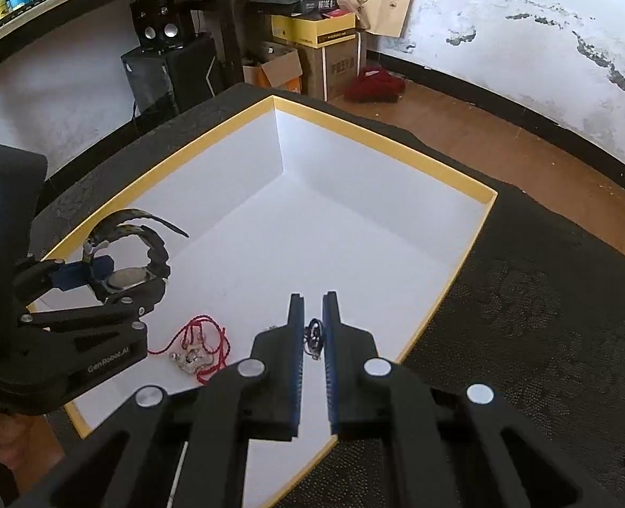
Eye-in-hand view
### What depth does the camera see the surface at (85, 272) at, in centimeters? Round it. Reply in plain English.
Close to 19 cm.

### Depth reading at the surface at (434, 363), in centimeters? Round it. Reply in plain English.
The depth is 25 cm.

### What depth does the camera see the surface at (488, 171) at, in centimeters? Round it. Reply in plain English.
I'd say 105 cm.

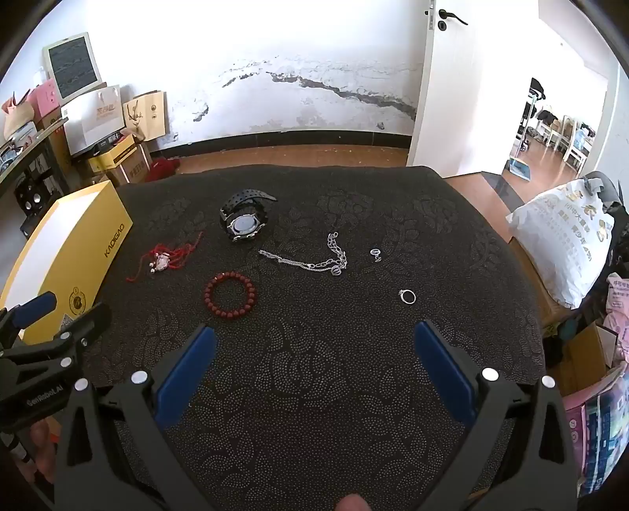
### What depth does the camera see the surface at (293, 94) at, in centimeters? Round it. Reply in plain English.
Close to 126 cm.

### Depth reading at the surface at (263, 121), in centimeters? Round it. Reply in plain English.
The depth is 140 cm.

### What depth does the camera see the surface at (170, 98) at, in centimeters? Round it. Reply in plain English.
I'd say 116 cm.

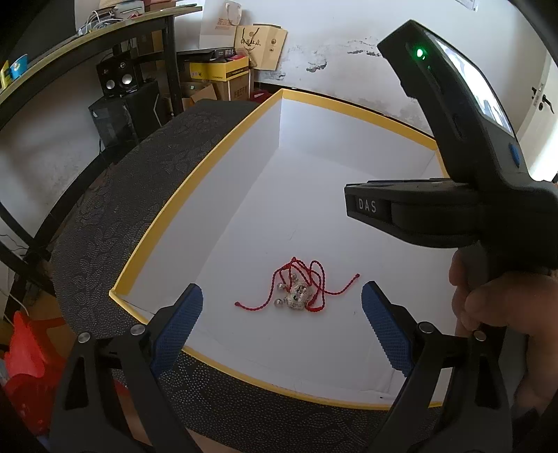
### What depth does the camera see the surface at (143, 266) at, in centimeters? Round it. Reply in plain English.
Close to 12 cm.

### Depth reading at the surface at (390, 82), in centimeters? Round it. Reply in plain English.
The depth is 107 cm.

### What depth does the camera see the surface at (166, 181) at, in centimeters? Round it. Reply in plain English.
I'd say 29 cm.

